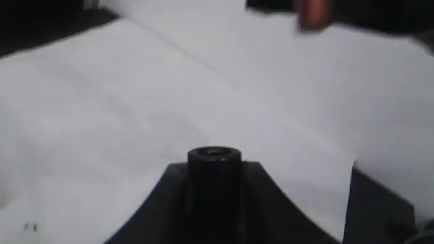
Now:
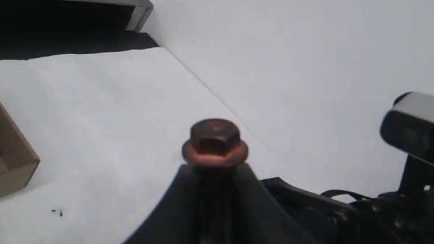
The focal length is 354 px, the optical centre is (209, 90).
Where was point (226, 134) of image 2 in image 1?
moved
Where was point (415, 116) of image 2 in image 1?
moved
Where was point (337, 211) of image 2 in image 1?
moved
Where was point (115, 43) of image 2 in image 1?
[70, 24]
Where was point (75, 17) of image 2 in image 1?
[17, 7]
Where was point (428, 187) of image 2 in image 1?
moved
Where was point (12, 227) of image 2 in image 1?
out of view
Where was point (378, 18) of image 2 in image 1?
out of view
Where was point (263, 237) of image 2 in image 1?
on the gripper
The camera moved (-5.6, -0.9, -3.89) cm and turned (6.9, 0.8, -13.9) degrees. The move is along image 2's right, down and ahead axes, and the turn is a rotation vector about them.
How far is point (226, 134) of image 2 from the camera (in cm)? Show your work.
In image 1: it moved, so can't triangulate
Depth by eye ≈ 9.9 cm
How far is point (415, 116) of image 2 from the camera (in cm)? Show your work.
In image 1: it moved, so can't triangulate
Depth by eye ≈ 18.3 cm
